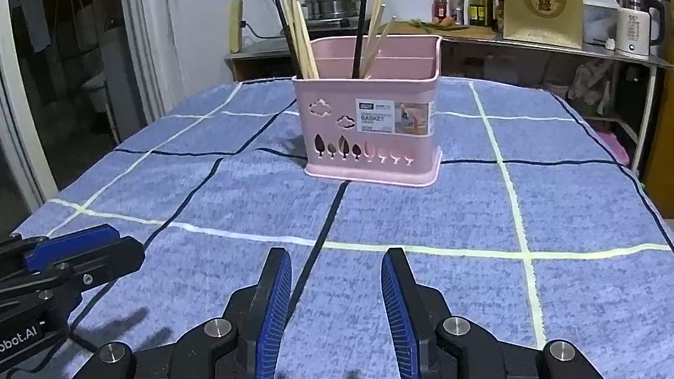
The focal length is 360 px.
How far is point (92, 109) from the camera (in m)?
2.799
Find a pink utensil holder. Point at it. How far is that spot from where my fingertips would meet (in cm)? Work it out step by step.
Where the fingertips would meet: at (336, 268), depth ≈ 12.9 cm
Pink utensil holder: at (366, 129), depth ≈ 35.4 cm
Ahead = object depth - fingertip depth = 35.4 - 12.9 = 22.5 cm
Right of the fingertips ≈ 3.1 cm
Down from the fingertips ≈ -7.6 cm
Total distance = √(ahead² + right² + down²) = √(22.5² + 3.1² + (-7.6)²) = 24.0 cm
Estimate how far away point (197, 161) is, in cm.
45.8
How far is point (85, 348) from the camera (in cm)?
19.5
